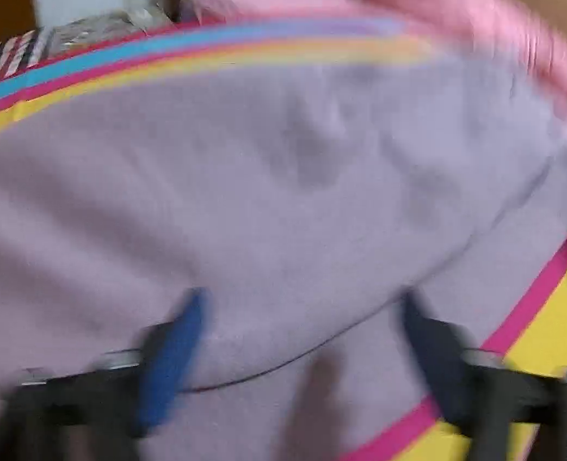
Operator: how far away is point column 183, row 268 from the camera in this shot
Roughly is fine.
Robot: 171 mm
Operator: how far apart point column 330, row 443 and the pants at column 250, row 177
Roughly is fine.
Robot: 164 mm
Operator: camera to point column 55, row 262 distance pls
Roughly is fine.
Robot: 158 mm
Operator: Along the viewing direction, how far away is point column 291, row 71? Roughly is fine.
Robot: 300 mm
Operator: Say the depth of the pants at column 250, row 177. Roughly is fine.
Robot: 218 mm
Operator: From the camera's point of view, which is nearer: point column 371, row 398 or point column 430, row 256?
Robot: point column 371, row 398
